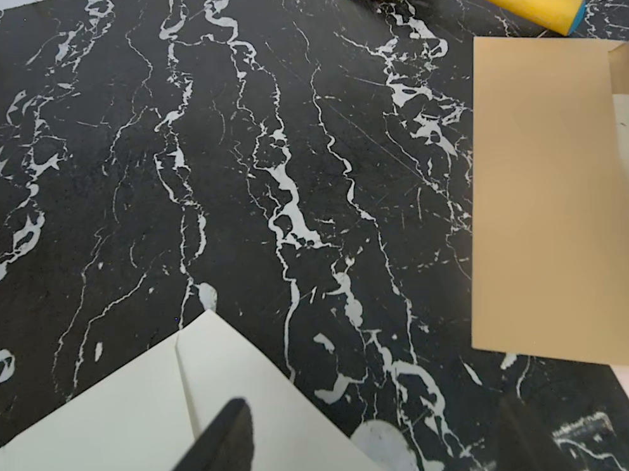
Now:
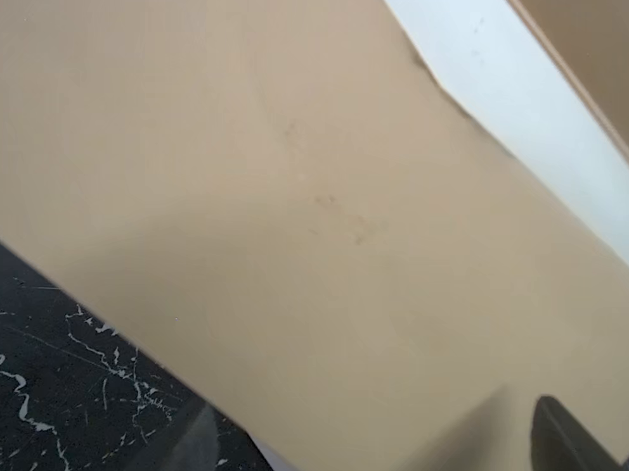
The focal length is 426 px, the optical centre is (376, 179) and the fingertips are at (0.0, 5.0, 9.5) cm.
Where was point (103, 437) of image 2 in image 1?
[421, 245]
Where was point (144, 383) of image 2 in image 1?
[456, 204]
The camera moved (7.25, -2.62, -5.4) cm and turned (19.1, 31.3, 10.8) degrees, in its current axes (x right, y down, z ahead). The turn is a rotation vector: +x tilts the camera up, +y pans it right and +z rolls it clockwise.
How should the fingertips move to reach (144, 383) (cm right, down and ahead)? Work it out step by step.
Same point in image 1: (456, 204)
Lens distortion: small
With the camera's turn undone = (456, 204) rotated by (-19.1, -31.3, -10.8) degrees = (231, 369)
Parallax in x = 231 − 144 = 87 px
Pixels from centre = 231 − 376 = -145 px
Depth = (focal length × move right − pixels from centre × move ahead) / parallax = (426 × 7.25 − (-145) × (-5.4)) / 87 = (3088.5 − 783) / 87 = 2305.5 / 87 = 26.5 cm
Right of the camera ≈ -14.4 cm
Down from the camera ≈ 11.9 cm
Offset = (right, down, depth) − fingertips = (-14.4, 11.9, 26.5) − (0.0, 5.0, 9.5) = (-14.4, 6.9, 17.0) cm
Would the fingertips close on that exact spot? no
